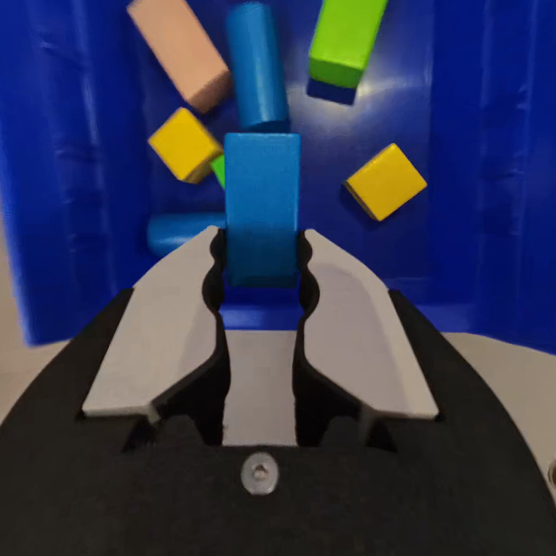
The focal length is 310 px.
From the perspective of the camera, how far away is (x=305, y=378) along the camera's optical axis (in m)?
0.07

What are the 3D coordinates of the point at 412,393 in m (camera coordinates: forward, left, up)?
(0.069, -0.028, -0.024)

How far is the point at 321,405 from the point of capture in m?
0.07

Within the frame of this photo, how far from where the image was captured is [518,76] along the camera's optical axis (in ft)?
0.39

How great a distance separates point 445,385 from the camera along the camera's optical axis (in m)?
0.07

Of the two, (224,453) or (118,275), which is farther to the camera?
(118,275)

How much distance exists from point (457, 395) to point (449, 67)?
173 mm

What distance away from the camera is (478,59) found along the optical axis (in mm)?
139

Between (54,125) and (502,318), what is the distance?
22.1 cm

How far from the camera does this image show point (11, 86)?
4.69 inches

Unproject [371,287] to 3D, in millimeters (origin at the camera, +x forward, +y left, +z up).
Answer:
(97, -28, -2)

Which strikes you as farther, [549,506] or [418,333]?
[418,333]

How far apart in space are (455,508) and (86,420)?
0.06 metres

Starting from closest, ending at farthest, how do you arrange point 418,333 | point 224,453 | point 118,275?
1. point 224,453
2. point 418,333
3. point 118,275

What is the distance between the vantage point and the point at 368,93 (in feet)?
0.61

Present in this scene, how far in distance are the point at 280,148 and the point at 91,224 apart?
11.7 cm

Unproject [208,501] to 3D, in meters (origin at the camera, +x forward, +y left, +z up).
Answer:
(0.048, 0.010, -0.033)

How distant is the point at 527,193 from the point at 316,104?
12.5 cm

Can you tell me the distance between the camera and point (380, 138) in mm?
190

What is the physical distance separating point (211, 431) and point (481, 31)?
0.949 ft

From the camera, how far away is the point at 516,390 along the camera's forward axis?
21.9 cm

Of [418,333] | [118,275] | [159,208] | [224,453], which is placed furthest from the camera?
[159,208]

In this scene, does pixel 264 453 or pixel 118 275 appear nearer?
pixel 264 453
